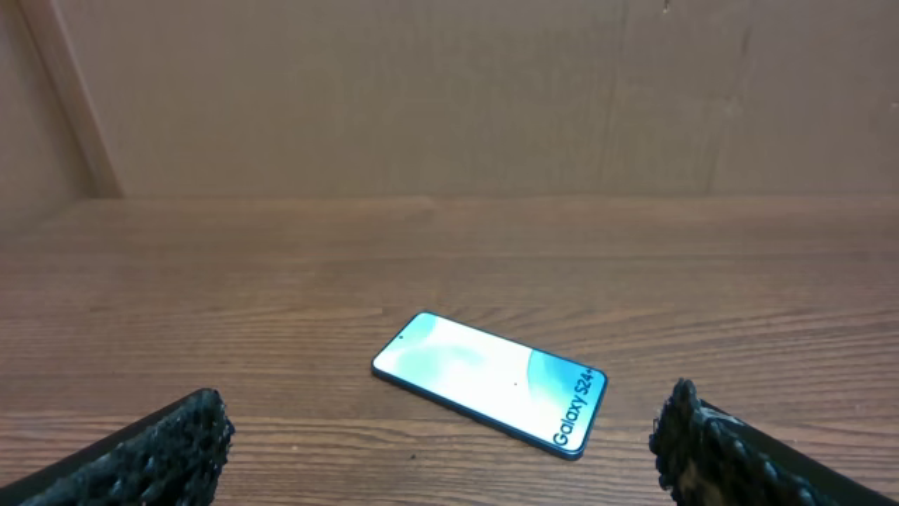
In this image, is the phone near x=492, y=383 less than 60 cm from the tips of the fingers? yes
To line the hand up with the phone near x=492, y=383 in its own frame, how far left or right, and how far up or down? right by 2.9 cm and down by 14.6 cm
